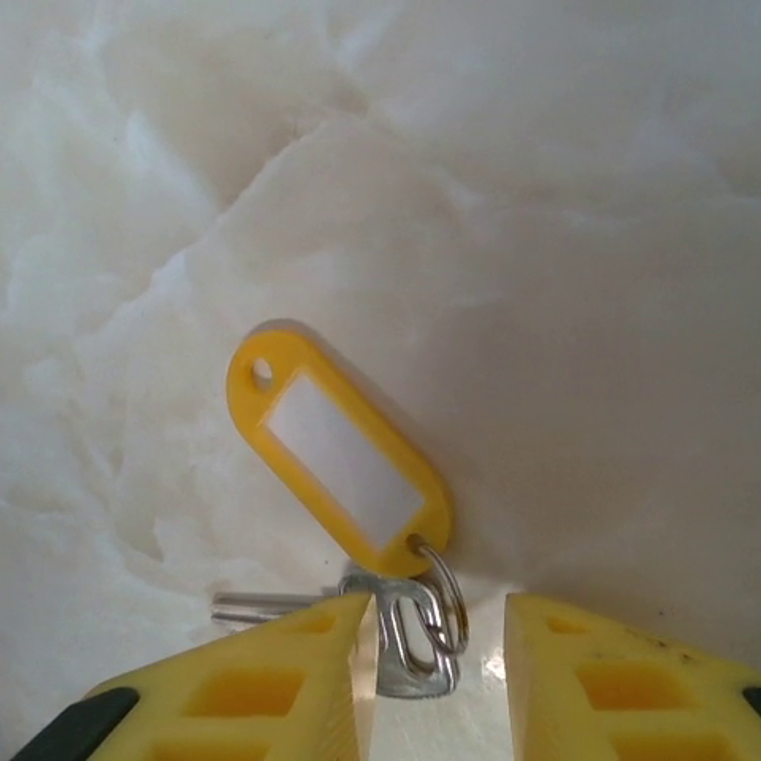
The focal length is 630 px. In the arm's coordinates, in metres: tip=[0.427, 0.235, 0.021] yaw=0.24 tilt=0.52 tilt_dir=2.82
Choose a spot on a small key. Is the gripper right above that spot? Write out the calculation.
Small key: at (408, 677)
Going straight down, the gripper lands at: (465, 595)
Offset right in the picture ~ -0.011 m
Offset up in the picture ~ -0.019 m
Picture right, in the arm's axes = (cos(yaw), sin(yaw)) = (cos(0.24), sin(0.24)) = (0.971, 0.238)
Picture up, in the arm's axes = (-sin(yaw), cos(yaw)) = (-0.238, 0.971)
Move = offset right * picture right + offset up * picture up = -0.011 * (0.971, 0.238) + (-0.019) * (-0.238, 0.971) = (-0.006, -0.021) m
Target = tip + move = (0.427, 0.235) + (-0.006, -0.021) = (0.421, 0.214) m
Length of the move = sqrt((-0.006)**2 + (-0.021)**2) = 0.022 m
Lined up (within 0.02 m)? 0.022 >= 0.02, so no
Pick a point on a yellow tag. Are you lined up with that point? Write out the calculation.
Yellow tag: at (368, 487)
Going straight down, the gripper lands at: (465, 595)
Offset right in the picture ~ -0.018 m
Offset up in the picture ~ 0.017 m
Picture right, in the arm's axes = (cos(yaw), sin(yaw)) = (cos(0.24), sin(0.24)) = (0.971, 0.238)
Picture up, in the arm's axes = (-sin(yaw), cos(yaw)) = (-0.238, 0.971)
Move = offset right * picture right + offset up * picture up = -0.018 * (0.971, 0.238) + 0.017 * (-0.238, 0.971) = (-0.022, 0.012) m
Target = tip + move = (0.427, 0.235) + (-0.022, 0.012) = (0.405, 0.247) m
Length of the move = sqrt((-0.022)**2 + 0.012**2) = 0.025 m
Lined up (within 0.02 m)? 0.025 >= 0.02, so no
